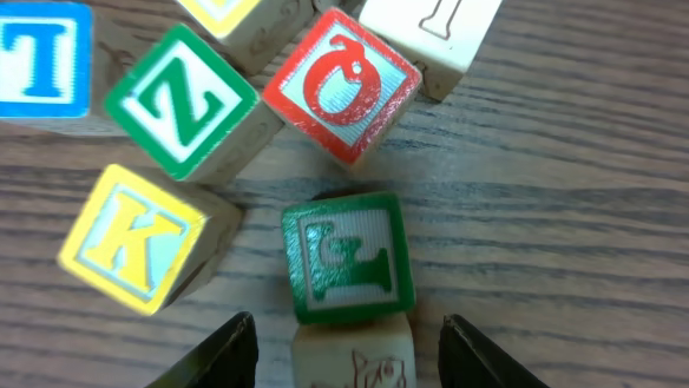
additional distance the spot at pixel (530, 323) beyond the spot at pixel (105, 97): 24mm
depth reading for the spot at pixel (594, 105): 120mm
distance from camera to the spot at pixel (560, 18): 121mm
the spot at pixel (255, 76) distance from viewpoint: 125mm
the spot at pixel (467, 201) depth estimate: 122mm
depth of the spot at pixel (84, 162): 128mm
